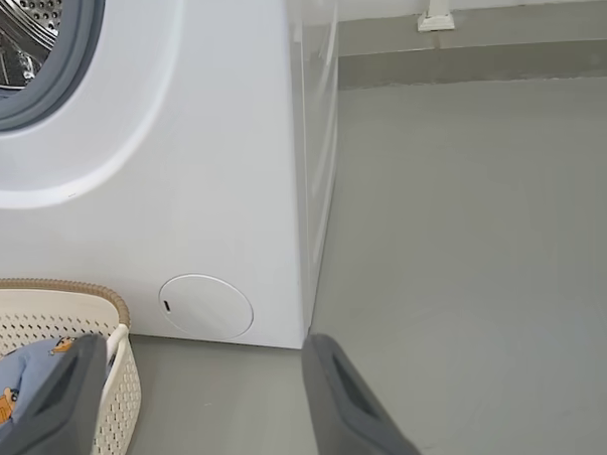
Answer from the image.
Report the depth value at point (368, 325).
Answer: Estimated at 23.3 inches.
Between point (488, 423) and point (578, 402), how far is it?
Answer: I get 3.4 inches.
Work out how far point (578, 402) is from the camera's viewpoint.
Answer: It's 19.9 inches away.
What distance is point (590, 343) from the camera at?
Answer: Estimated at 22.1 inches.
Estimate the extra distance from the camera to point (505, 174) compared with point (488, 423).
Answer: The gap is 13.4 inches.
